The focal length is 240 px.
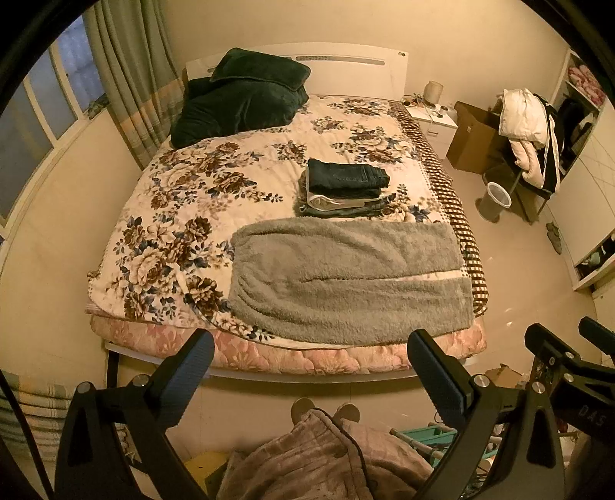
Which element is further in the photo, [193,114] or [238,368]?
[193,114]

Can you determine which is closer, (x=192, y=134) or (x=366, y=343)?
(x=366, y=343)

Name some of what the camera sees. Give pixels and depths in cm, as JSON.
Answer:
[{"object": "floral quilt", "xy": [184, 215], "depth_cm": 88.6}]

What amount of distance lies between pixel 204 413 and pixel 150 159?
5.248 feet

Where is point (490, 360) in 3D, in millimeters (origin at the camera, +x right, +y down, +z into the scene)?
(1060, 597, 960)

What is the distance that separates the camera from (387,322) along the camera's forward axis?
67.7 centimetres

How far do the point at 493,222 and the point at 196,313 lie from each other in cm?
207.2

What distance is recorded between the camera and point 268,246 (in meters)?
0.807

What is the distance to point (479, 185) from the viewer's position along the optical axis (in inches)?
64.91

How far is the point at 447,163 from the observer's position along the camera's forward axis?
1771mm

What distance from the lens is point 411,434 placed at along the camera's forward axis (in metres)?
0.779

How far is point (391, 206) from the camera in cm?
89.2

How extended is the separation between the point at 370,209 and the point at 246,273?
503 millimetres

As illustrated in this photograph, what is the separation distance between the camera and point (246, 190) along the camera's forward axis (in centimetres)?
94.5

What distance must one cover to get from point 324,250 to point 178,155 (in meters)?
1.025

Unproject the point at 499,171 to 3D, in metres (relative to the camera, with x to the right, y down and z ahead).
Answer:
(1.731, -0.791, 1.495)

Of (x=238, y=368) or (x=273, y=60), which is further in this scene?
(x=273, y=60)

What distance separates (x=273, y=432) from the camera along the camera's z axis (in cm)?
85.7
